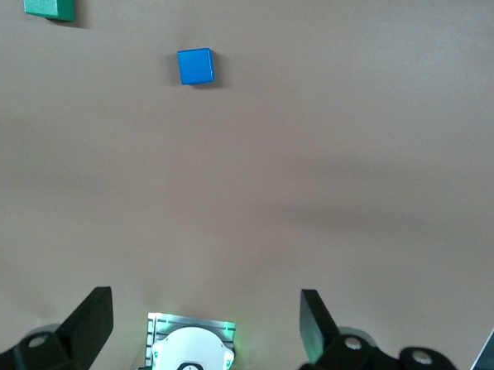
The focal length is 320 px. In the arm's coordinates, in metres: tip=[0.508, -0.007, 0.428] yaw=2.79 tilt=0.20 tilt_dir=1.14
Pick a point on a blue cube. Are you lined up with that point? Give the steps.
Blue cube: at (197, 70)
Spot straight below the gripper: (226, 138)
Offset right in the picture: about -0.042 m
Offset up in the picture: about 0.115 m
Picture right, in the arm's axes = (cos(yaw), sin(yaw)) = (cos(2.79), sin(2.79)) = (-0.939, 0.344)
Picture up, in the arm's axes = (-sin(yaw), cos(yaw)) = (-0.344, -0.939)
Move = offset right * picture right + offset up * picture up = -0.042 * (-0.939, 0.344) + 0.115 * (-0.344, -0.939) = (0.000, -0.122) m
Target = tip + move = (0.508, -0.007) + (0.000, -0.122) = (0.508, -0.129) m
Distance to move = sqrt(0.000^2 + (-0.122)^2) = 0.122 m
Lined up (within 0.02 m)? 0.122 >= 0.02, so no
